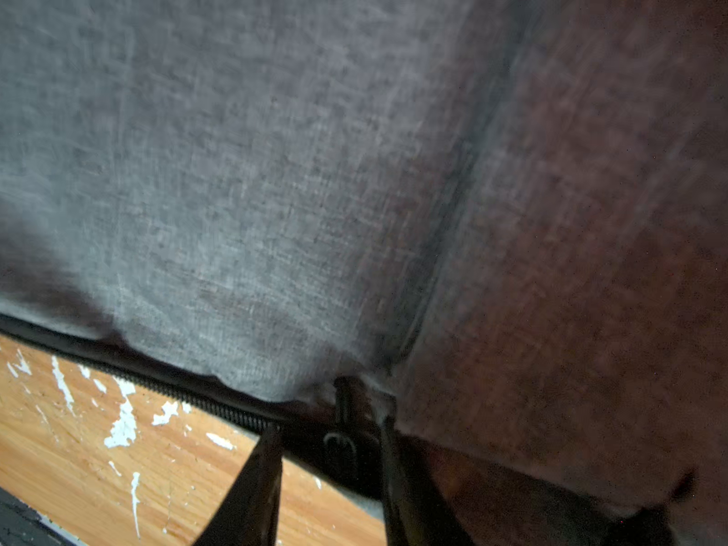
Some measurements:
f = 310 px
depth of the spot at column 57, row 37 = 0.059m
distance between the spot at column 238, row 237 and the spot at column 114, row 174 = 0.034m
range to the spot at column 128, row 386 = 0.150m
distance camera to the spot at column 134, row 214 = 0.072m
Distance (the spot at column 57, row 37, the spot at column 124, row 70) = 0.017m
